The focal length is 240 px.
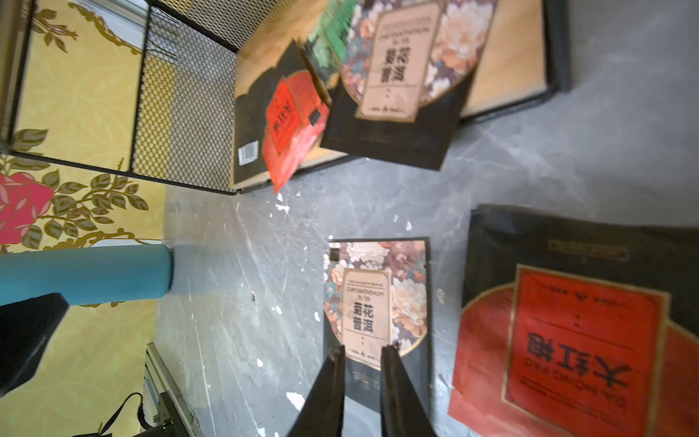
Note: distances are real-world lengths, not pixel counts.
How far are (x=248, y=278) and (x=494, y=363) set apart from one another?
8.99 inches

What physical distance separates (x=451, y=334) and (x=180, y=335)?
0.473 meters

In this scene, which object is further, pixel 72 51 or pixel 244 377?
pixel 72 51

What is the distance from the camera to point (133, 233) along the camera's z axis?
57.5 cm

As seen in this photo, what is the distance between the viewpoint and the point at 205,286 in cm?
33.8

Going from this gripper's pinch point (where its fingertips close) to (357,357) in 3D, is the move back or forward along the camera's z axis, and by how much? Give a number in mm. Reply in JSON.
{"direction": "forward", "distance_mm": 53}

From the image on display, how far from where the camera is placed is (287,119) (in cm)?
18.6

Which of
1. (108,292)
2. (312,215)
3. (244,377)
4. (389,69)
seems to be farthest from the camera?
(108,292)

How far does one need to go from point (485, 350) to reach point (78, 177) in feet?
2.536

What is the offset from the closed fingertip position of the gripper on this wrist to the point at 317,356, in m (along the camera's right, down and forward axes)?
(-0.029, 0.040, 0.078)

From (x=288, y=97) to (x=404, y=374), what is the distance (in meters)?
0.183

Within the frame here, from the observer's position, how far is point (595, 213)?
83mm

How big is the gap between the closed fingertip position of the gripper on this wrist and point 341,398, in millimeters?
15

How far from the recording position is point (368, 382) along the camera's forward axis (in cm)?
14.1

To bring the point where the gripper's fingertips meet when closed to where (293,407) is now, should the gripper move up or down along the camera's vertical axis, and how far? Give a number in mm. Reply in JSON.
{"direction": "down", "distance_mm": 85}

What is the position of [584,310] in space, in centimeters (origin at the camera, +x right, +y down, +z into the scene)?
(7.5, 2.8, 8.1)

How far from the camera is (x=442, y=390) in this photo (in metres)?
0.114

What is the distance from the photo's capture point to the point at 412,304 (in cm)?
12.5

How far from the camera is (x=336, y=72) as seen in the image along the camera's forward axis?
5.84 inches

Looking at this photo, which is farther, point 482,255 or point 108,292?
point 108,292

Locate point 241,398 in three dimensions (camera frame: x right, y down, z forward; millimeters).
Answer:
(-118, 171, 251)

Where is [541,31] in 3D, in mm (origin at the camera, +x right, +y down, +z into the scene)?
(64, -61, 85)

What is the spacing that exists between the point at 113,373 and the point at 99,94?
0.578m

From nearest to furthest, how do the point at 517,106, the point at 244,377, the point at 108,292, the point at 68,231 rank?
the point at 517,106
the point at 244,377
the point at 108,292
the point at 68,231

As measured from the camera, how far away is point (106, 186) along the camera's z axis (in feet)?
1.788

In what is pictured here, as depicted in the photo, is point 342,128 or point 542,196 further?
point 342,128

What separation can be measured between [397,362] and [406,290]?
49 mm
